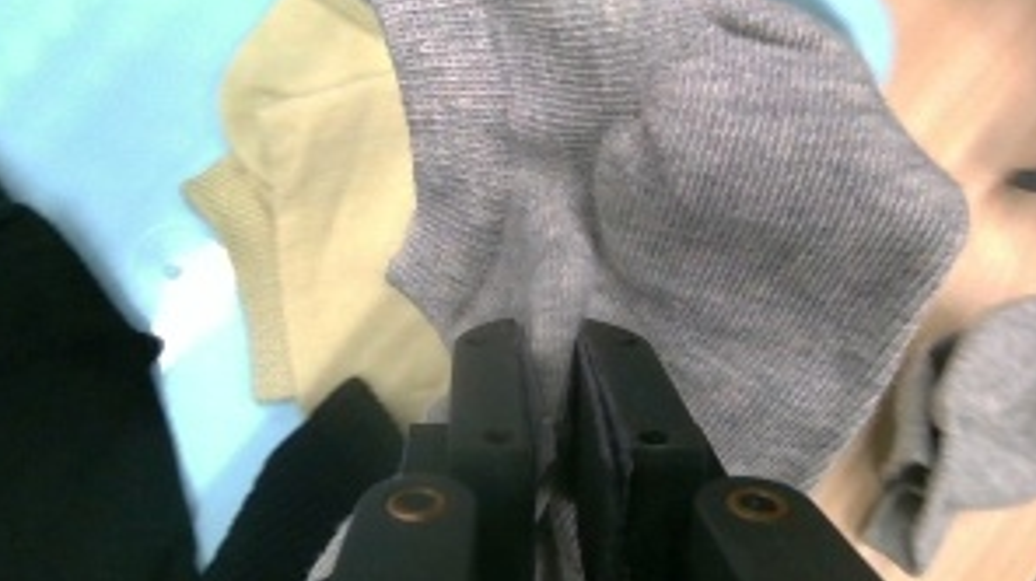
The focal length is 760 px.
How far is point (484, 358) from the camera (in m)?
0.10
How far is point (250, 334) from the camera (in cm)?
21.8
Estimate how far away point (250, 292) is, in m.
0.22
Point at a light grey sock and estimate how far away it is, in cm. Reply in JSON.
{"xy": [999, 414], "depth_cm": 23.7}
